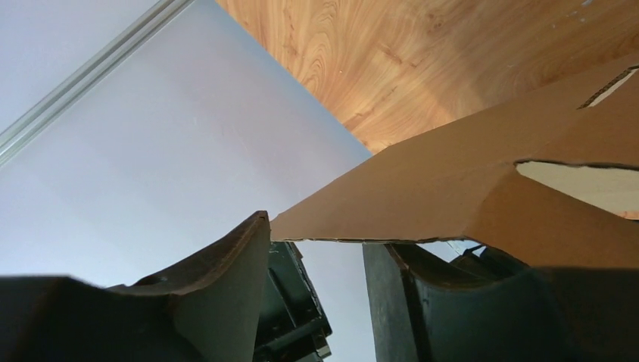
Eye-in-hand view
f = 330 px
(1) point x=433, y=24 further than 24 centimetres from cam
Write 1 for yes and 0 for no.
Solution: 1
(2) At what distance from the camera does point x=512, y=73 appear? (in cm)
Solution: 28.7 centimetres
(3) How far would I have to move to get from point x=82, y=124 to point x=88, y=45 in a straight line? (in cm)
Solution: 16.5 centimetres
(4) distance camera point x=498, y=35
(in cm)
Solution: 26.9 centimetres
(5) Which is the closer of the two, point x=335, y=164 or point x=459, y=38?
Solution: point x=459, y=38
(6) More than 100 centimetres between the camera and point x=82, y=124? Write 1 for yes and 0 for no.
Solution: 0
(7) Now find how far point x=459, y=38 is from point x=512, y=73. (in cm)
Solution: 5.7 centimetres
